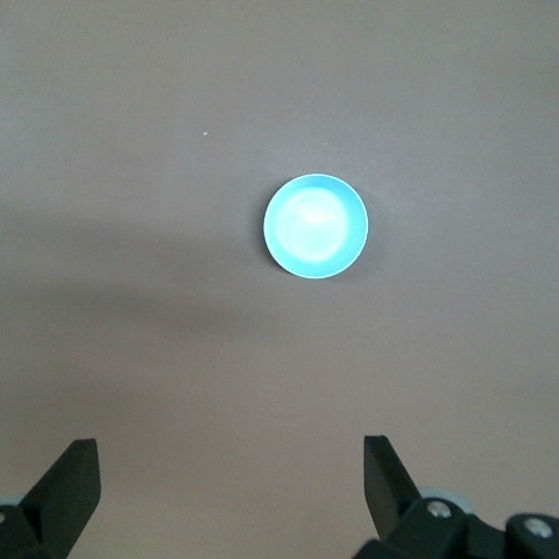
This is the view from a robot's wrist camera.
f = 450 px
**How far should you strafe to line up with the blue bowl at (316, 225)?**
0.082 m right

**From the gripper's perspective, how far above or below its aim is the blue bowl?**
0.082 m up

**What's the range from the camera to the blue bowl?**
0.553 m

